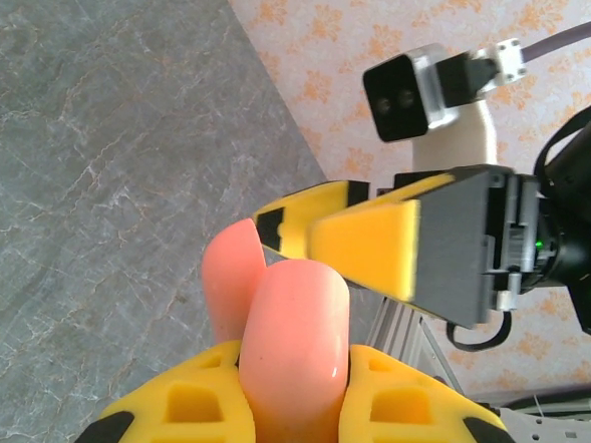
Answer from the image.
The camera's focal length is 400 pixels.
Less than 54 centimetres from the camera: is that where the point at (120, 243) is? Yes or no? yes
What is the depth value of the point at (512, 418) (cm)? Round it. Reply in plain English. I'd say 40 centimetres.
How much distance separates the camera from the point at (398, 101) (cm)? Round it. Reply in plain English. Close to 20 centimetres.
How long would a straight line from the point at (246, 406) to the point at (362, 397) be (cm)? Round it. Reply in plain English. Estimated: 2 centimetres.
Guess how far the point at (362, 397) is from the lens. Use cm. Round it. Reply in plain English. Depth: 7 centimetres.
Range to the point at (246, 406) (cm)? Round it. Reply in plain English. Around 6 centimetres.
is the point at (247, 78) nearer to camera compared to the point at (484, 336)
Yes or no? yes
